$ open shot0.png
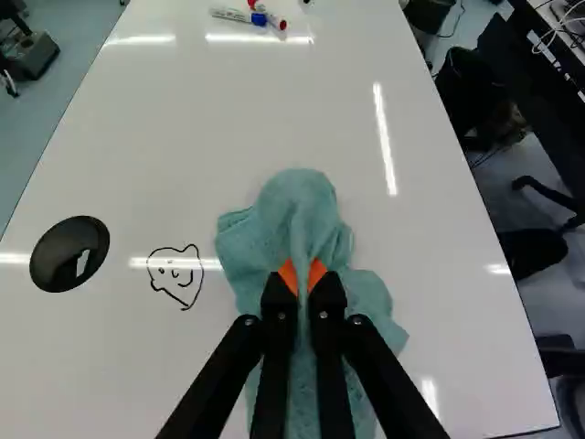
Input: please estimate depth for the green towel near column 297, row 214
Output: 0.162 m
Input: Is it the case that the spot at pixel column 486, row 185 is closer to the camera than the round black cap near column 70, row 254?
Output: no
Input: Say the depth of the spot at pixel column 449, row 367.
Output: 0.212 m
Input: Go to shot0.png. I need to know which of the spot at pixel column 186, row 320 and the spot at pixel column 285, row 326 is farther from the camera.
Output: the spot at pixel column 186, row 320
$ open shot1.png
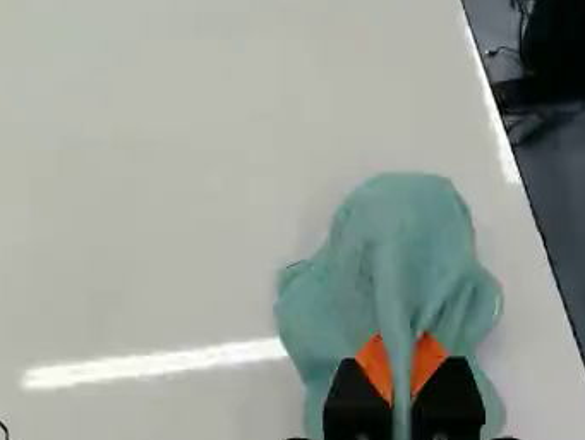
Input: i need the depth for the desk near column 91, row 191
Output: 0.350 m
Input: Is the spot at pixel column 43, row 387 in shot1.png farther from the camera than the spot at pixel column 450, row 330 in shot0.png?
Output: yes
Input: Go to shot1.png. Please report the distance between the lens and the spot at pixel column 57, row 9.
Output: 0.450 m
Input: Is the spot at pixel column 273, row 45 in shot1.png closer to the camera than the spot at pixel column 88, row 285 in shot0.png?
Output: no
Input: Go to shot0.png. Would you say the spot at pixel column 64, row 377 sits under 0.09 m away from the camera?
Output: no
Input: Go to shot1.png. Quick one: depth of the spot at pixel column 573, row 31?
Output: 1.079 m
